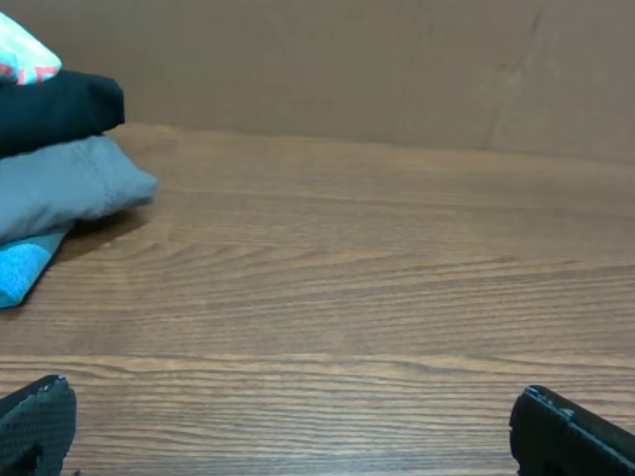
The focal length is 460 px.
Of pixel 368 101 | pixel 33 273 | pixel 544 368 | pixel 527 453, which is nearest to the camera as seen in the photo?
pixel 527 453

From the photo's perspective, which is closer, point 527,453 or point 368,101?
point 527,453

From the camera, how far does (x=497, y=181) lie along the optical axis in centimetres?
59.3

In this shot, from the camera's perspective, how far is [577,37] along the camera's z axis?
1.956 feet

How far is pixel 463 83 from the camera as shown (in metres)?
0.609

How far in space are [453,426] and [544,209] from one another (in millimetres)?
351

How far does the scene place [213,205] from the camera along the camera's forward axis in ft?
1.475

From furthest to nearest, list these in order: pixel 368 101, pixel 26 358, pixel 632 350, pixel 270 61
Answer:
pixel 368 101, pixel 270 61, pixel 632 350, pixel 26 358

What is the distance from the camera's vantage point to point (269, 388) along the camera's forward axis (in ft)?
0.949

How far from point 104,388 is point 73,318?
6.5 cm

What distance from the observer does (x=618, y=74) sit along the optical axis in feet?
2.081

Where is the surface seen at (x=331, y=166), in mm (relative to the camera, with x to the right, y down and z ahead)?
(16, -85, 558)

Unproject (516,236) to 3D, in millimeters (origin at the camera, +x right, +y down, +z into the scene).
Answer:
(206, -1, 488)

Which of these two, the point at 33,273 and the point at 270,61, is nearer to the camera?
the point at 33,273

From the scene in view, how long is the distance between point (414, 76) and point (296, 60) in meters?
0.153

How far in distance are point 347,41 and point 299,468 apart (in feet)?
1.557

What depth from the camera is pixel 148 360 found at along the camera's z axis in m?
0.292

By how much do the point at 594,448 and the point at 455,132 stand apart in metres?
0.622

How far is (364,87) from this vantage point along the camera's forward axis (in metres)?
0.592

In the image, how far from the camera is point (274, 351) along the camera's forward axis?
12.39 inches

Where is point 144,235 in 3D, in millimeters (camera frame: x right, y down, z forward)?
(-151, -2, 395)

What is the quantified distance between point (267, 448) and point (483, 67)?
538 millimetres

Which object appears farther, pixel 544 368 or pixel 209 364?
pixel 544 368
